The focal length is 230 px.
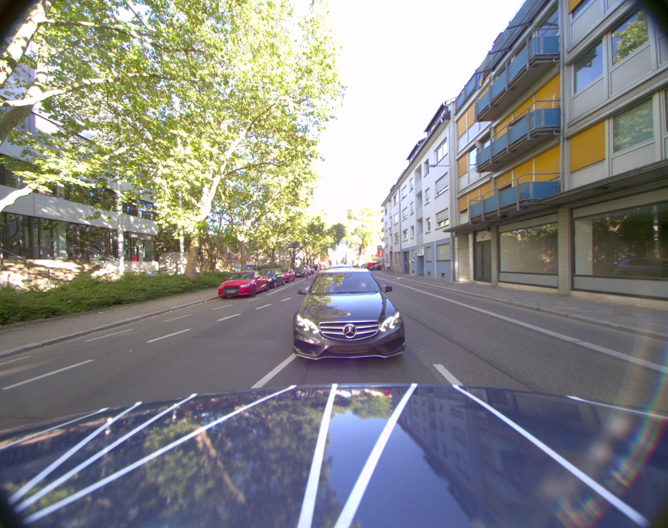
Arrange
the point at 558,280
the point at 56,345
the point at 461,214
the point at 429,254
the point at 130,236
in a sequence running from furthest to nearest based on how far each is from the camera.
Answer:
1. the point at 130,236
2. the point at 429,254
3. the point at 461,214
4. the point at 558,280
5. the point at 56,345

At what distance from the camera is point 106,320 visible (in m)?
7.84

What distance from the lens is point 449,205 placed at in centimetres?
1800

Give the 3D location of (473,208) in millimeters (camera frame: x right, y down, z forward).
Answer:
(7383, -3123, 12546)

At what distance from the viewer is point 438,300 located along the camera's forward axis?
10.4 m

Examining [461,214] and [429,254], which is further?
[429,254]

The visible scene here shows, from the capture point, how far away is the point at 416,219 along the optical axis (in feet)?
85.8

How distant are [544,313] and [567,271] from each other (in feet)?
9.73

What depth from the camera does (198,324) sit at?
7.29 meters

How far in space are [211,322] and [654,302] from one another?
12823 mm

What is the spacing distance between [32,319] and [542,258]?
825 inches

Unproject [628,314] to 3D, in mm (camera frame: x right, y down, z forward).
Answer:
(8299, 1363, 6645)

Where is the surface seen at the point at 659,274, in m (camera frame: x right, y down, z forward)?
(20.34, 0.48, 14.72)

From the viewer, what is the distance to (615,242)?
1269cm

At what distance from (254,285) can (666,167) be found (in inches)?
570

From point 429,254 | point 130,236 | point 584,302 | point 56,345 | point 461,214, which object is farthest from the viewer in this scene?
point 130,236

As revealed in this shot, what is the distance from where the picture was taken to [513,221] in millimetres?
11487

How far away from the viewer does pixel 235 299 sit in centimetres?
1261

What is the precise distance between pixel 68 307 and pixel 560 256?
58.9 feet

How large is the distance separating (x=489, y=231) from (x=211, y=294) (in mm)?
16876

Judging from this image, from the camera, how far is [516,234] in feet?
40.7

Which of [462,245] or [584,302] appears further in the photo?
[462,245]

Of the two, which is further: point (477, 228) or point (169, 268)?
point (169, 268)
